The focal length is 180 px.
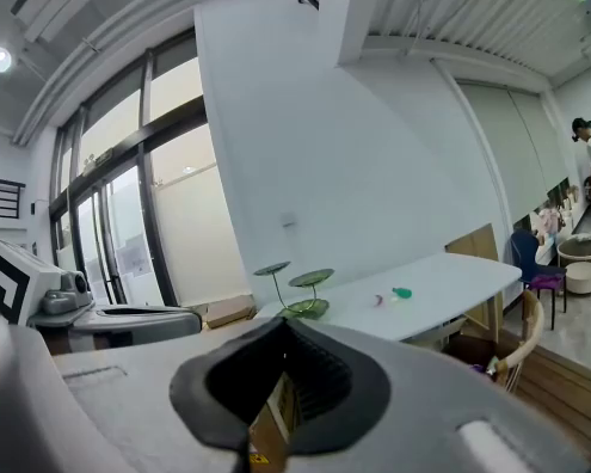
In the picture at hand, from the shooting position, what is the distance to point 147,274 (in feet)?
4.85

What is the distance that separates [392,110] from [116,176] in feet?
9.67

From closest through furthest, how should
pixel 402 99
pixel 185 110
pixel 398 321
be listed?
pixel 398 321 < pixel 402 99 < pixel 185 110

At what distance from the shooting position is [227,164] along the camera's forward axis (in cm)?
117.0

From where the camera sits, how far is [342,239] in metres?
1.17

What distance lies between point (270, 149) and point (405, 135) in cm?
102.5

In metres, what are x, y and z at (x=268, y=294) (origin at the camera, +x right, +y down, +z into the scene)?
(-0.179, 0.385, 1.157)

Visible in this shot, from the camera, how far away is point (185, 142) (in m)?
1.54

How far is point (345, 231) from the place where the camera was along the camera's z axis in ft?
3.83

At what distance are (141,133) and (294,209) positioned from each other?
6.432 feet

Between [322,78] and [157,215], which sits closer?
[322,78]

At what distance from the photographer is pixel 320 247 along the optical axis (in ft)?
3.84

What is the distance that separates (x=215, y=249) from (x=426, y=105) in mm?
2237

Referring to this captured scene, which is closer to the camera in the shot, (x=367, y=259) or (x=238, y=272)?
(x=367, y=259)

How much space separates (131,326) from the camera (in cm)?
9.2

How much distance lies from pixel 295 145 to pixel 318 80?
24.65 inches

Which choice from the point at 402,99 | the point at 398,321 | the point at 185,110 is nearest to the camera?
the point at 398,321

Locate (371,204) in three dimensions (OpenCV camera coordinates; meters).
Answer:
(0.514, -0.210, 1.163)

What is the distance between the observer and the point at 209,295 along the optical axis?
150.1cm

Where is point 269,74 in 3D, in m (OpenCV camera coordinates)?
(-0.193, -1.319, 1.155)

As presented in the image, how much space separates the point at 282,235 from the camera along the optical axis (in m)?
1.18

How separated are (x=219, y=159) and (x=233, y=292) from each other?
1096mm

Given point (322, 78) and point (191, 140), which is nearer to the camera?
point (322, 78)
